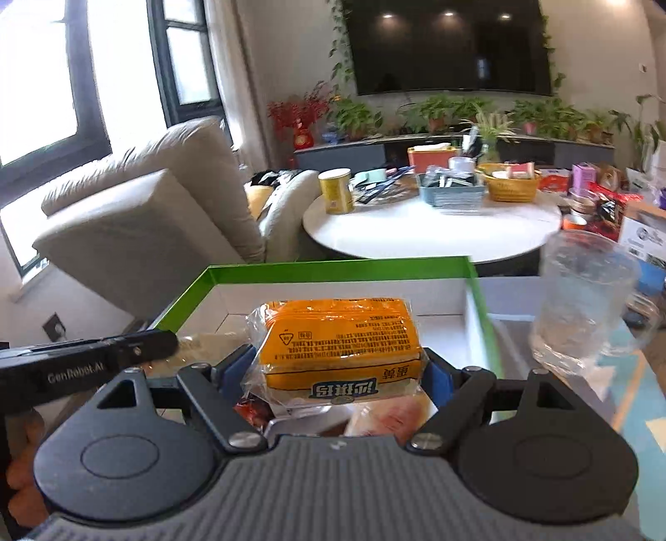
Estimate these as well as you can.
> Determine the additional camera distance of the spot at x=562, y=160 over the orange-wrapped snack pack at x=339, y=345.
1.70m.
> Determine the additional camera distance of the spot at x=281, y=107 over the spot at x=125, y=239.
1.68m.
> Determine the additional camera distance of the spot at x=112, y=100 over the spot at x=448, y=316.
0.78m.
> Determine the additional camera distance of the spot at x=550, y=200 over the spot at x=163, y=185.
0.33m.
